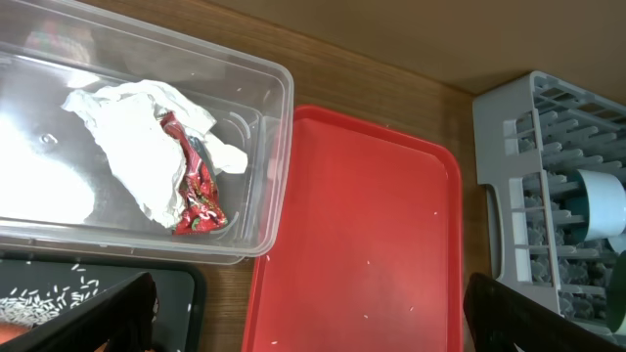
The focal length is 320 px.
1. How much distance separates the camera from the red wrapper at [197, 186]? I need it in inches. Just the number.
12.9
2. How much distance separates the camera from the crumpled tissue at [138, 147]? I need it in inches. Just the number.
11.7
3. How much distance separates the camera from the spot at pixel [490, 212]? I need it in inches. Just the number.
20.1
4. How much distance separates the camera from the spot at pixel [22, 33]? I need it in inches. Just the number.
11.4
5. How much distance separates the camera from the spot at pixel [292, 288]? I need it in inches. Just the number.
14.6
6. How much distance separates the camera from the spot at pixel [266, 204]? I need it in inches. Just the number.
11.7
